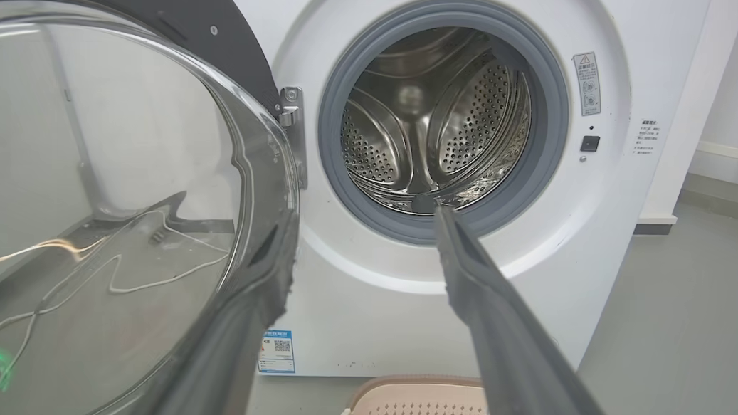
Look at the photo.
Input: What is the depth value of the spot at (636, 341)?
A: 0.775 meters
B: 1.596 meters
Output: A
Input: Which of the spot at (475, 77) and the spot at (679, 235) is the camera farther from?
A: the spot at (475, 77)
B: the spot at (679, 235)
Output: B
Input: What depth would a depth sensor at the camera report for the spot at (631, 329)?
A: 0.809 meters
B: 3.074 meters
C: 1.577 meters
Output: A
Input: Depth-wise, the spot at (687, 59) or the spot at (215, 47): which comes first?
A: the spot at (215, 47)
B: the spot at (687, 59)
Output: A
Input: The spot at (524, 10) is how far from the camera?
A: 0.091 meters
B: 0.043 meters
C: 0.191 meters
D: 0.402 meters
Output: D
